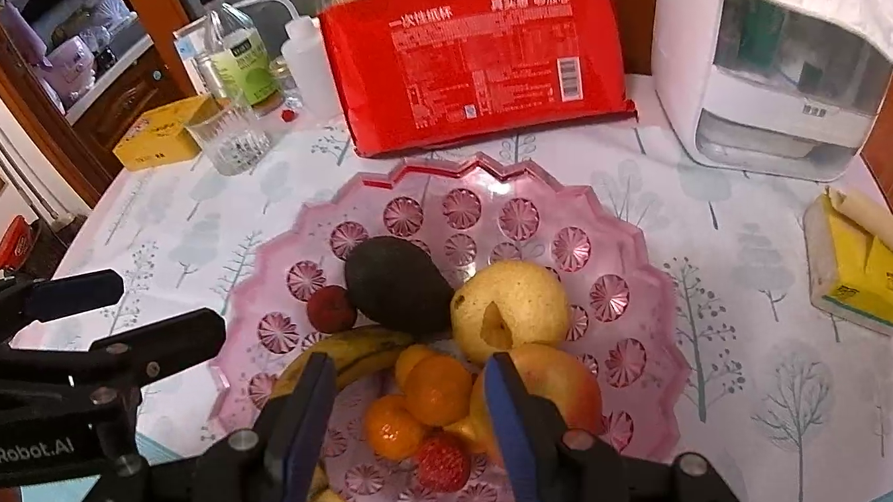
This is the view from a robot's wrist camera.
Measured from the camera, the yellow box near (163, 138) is 48.7 cm away.
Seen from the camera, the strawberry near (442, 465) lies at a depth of 19.1 cm.
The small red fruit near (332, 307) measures 3.1 cm across.
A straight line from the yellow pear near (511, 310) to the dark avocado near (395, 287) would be 7.4 cm long.
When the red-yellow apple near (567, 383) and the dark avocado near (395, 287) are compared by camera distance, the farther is the dark avocado.
